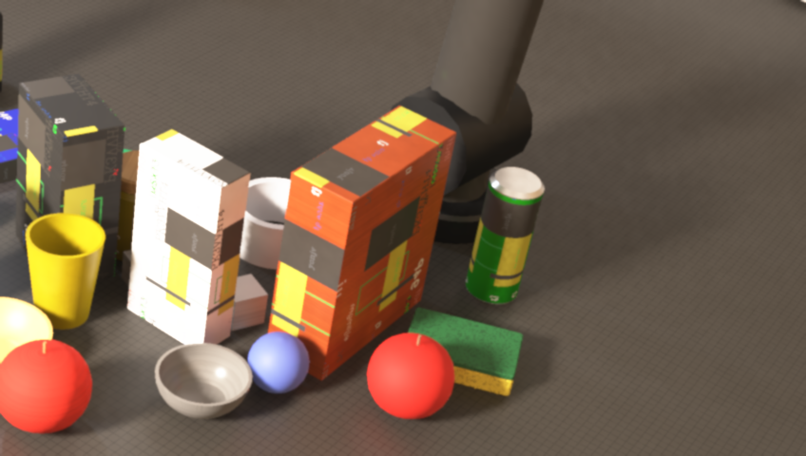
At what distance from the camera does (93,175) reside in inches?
52.64

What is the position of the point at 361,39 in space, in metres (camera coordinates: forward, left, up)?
(1.907, 0.053, 0.241)

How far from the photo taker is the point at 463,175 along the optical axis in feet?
4.910

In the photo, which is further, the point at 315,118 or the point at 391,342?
the point at 315,118

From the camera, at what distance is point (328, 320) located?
4.286ft

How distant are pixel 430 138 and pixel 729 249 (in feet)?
1.503

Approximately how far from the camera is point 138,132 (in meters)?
1.637

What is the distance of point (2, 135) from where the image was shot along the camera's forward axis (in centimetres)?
153.9

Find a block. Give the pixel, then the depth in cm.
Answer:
(248, 303), 137.3 cm

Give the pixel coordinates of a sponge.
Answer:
(473, 349)

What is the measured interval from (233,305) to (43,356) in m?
0.207

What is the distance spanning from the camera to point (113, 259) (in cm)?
140.7

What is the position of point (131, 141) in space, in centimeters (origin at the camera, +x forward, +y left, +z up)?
(162.0, 29.4, 9.4)

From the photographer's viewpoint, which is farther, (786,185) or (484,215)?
(786,185)

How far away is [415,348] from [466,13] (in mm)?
351

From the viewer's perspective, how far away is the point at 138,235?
1332 mm

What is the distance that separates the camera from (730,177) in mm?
1771

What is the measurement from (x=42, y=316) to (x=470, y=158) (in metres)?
0.450

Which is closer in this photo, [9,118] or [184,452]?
[184,452]
